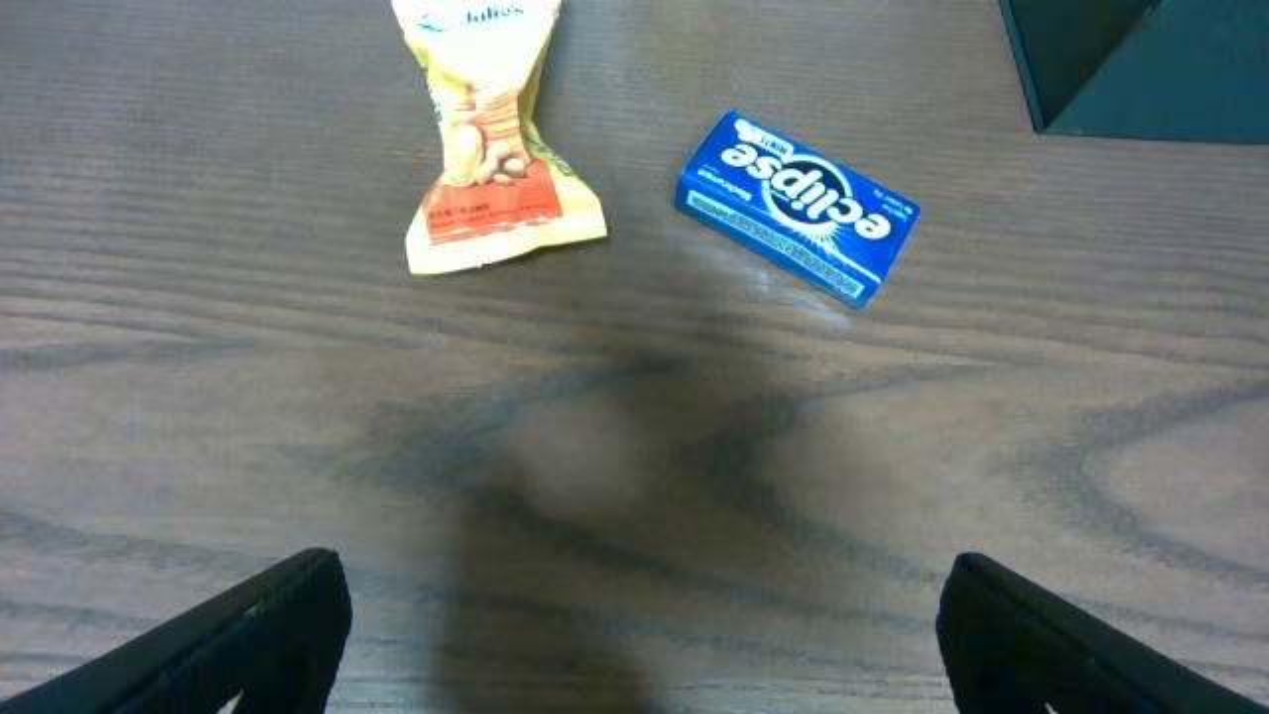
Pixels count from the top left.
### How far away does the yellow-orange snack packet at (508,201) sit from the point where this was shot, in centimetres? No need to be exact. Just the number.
21

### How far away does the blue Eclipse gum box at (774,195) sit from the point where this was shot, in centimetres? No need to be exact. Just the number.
22

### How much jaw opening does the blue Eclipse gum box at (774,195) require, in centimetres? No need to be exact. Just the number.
4

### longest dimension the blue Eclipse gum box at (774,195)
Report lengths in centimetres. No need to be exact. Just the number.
8

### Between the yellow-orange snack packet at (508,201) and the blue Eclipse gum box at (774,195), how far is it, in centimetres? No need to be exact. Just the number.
9

